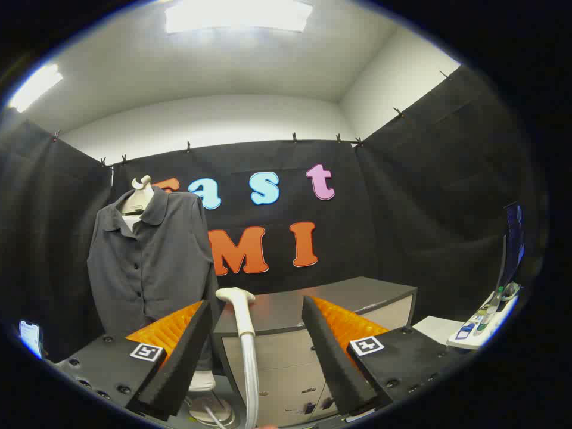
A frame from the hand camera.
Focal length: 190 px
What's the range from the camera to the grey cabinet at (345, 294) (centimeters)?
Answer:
Around 56.3 centimetres
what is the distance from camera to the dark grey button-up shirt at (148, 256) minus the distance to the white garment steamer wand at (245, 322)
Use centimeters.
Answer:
Around 10.7 centimetres
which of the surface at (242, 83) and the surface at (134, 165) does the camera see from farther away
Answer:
The surface at (242, 83)
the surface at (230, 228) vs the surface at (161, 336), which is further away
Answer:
The surface at (230, 228)
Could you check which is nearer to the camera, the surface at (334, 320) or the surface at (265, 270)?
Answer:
The surface at (334, 320)
